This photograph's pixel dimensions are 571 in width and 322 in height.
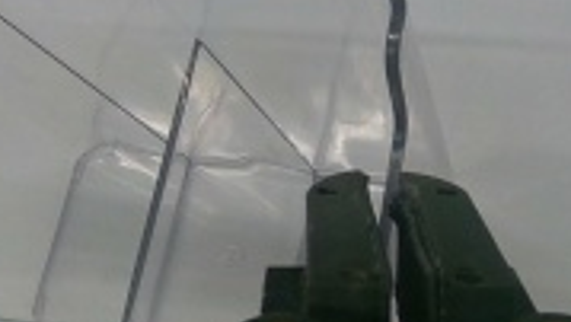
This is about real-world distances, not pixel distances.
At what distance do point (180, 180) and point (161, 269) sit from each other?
0.028 m

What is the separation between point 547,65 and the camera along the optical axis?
0.189m

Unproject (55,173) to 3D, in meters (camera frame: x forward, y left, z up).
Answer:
(0.233, 0.075, -0.004)

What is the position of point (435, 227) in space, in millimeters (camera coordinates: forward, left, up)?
(88, -19, -9)

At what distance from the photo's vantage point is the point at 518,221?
7.01 inches

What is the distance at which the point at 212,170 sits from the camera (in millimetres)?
213

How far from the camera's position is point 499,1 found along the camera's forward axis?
20.0 cm

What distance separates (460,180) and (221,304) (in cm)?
7.6

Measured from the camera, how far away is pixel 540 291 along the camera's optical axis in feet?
0.560

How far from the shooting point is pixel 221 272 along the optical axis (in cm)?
20.1

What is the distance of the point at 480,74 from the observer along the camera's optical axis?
19.5 cm

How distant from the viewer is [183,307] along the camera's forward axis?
20.1 cm

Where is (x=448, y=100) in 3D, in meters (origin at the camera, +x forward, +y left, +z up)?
(0.195, -0.046, 0.017)

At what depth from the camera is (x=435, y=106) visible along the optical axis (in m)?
0.196
